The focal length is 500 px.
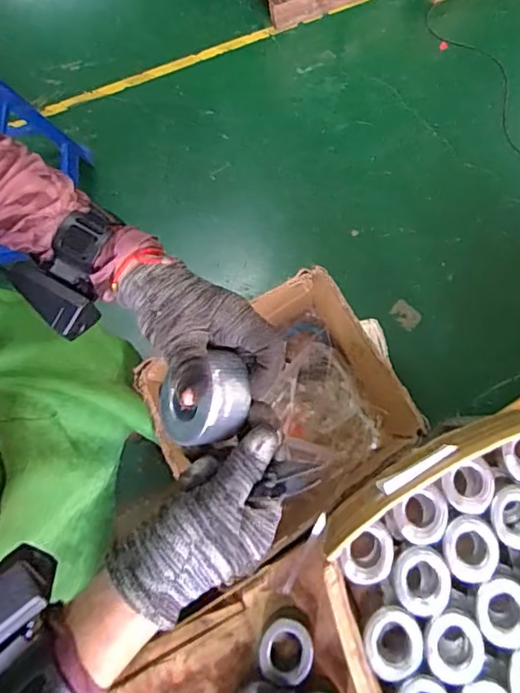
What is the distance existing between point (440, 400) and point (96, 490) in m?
0.904

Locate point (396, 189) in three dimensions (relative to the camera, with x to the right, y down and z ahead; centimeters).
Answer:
(42.1, -49.0, 140.7)

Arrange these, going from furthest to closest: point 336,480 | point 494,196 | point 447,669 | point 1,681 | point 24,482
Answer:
point 494,196 > point 336,480 > point 447,669 > point 24,482 > point 1,681

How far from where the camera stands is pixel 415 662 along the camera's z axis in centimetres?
61.8

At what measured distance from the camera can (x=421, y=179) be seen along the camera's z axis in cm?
140.0

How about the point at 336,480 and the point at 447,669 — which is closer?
the point at 447,669

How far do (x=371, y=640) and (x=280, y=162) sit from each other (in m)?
1.186

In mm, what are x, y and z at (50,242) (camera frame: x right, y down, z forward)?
(-155, -90, 402)

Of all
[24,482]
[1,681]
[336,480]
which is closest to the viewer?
[1,681]

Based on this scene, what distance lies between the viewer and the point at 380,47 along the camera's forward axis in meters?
1.478

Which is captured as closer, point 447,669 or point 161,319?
point 161,319

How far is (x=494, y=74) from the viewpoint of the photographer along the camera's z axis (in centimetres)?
141.8

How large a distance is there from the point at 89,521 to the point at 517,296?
1129 millimetres

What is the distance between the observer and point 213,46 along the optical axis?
4.940ft

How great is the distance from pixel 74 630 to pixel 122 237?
0.235m

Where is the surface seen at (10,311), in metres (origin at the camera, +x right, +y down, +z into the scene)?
(-0.238, -0.052, 0.547)

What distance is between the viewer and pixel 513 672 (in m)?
0.615

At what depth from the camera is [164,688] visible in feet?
2.389

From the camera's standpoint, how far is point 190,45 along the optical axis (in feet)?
4.974

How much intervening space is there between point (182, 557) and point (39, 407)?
28.3 centimetres

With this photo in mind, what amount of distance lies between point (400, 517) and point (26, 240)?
487 millimetres

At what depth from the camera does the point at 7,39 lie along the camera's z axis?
5.365 ft

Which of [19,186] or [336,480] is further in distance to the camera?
[336,480]
